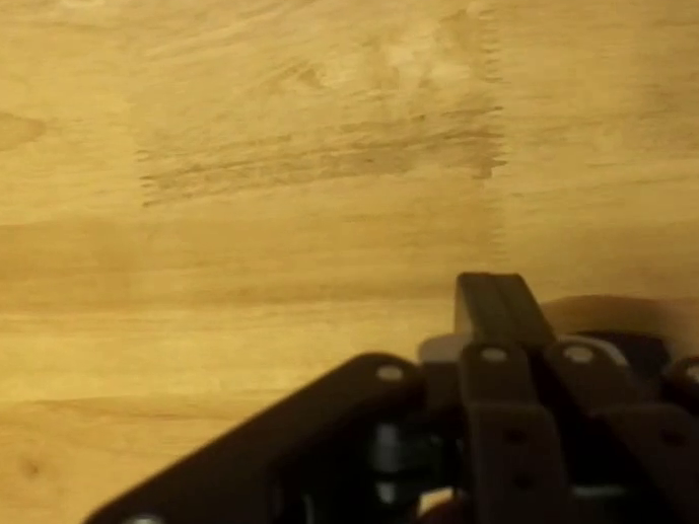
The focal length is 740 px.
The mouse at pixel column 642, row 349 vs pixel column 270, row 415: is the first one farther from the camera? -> Yes
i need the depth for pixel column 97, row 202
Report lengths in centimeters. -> I'd say 28.9 cm.
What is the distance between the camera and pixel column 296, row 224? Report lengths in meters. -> Maybe 0.279 m.
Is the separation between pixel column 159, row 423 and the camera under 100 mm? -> No
